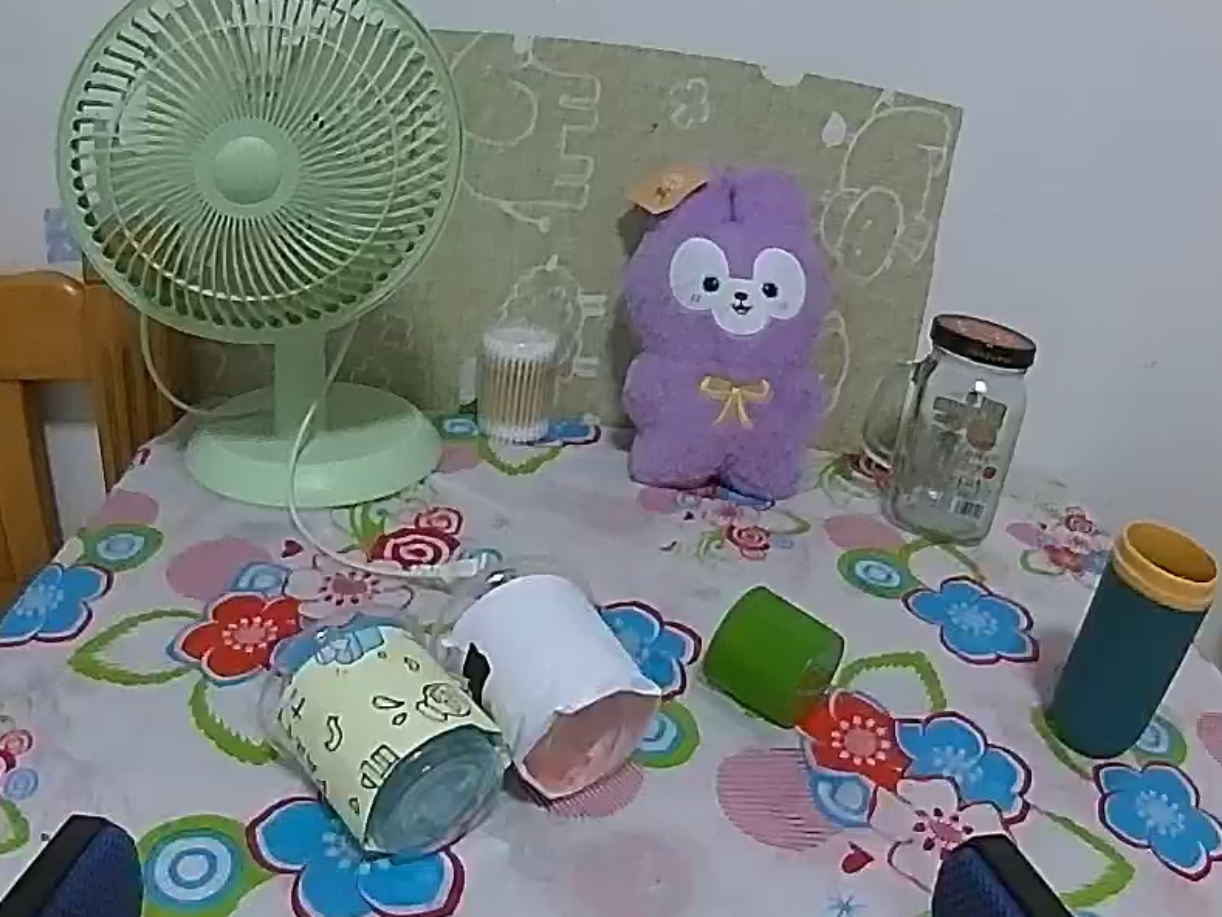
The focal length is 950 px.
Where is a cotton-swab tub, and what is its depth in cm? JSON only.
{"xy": [519, 383], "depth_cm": 66.4}
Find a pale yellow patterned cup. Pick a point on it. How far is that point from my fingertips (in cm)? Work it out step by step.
Where the fingertips would meet: at (530, 801), depth ~ 13.1 cm
Pale yellow patterned cup: at (387, 742), depth ~ 31.5 cm
Forward = object depth - fingertip depth = 31.5 - 13.1 = 18.4 cm
Right of the fingertips ~ -4.8 cm
Down from the fingertips ~ 2.9 cm
Distance = sqrt(forward**2 + right**2 + down**2) = sqrt(18.4**2 + (-4.8)**2 + 2.9**2) = 19.2 cm
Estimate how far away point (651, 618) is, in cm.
49.7
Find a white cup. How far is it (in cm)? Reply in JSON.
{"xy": [558, 688], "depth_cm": 34.6}
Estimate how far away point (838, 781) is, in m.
0.395
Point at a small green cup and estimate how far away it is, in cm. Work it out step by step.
Position in the image: (775, 654)
Edge pixels: (742, 707), (803, 610)
Span in pixels = sqrt((803 - 742)**2 + (707 - 610)**2) = 115 px
Physical span ~ 5.2 cm
Distance from the camera = focal length * physical span / span in pixels = 950 * 5.2 / 115 = 43.0 cm
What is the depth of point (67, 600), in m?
0.467
